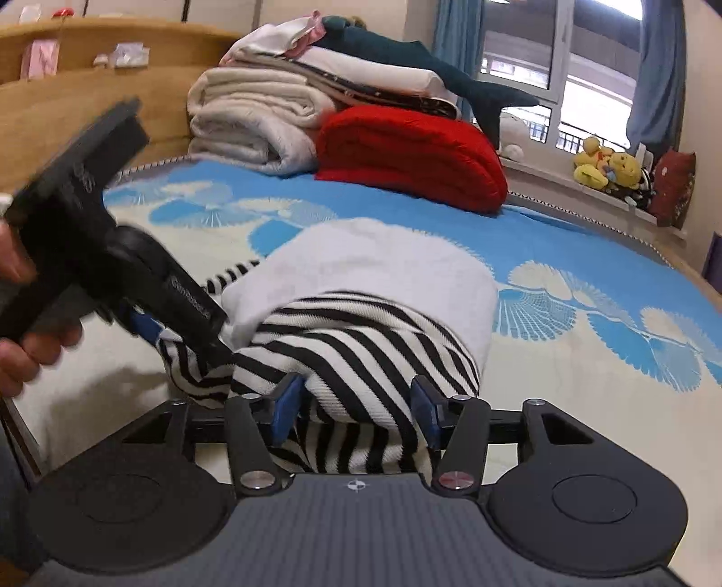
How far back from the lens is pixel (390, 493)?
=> approximately 5.4 cm
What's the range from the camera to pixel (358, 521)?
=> approximately 4.7 cm
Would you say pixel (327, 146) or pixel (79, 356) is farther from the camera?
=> pixel (327, 146)
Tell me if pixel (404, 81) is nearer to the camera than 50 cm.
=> no
